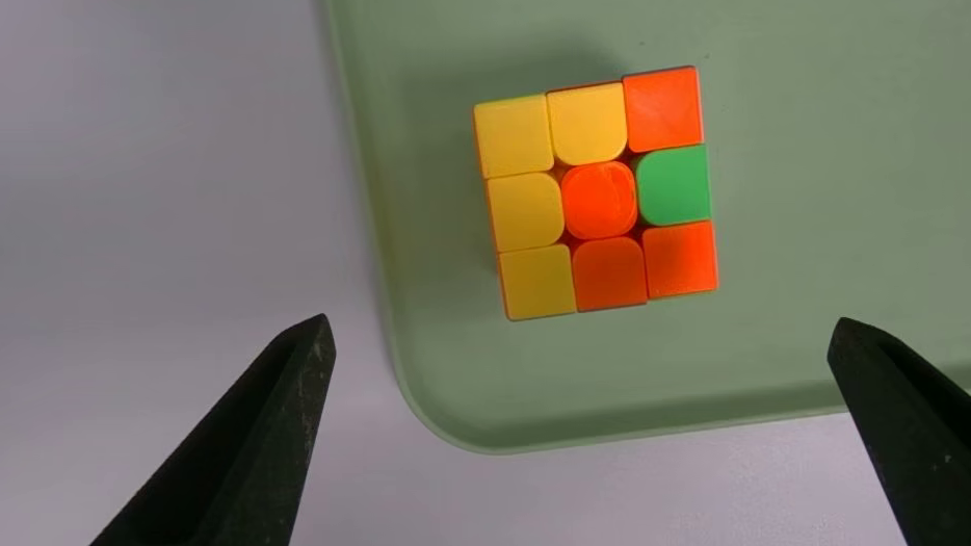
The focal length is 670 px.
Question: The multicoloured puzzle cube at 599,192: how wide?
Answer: 5.5 cm

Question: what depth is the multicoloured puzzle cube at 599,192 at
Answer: 16.8 cm

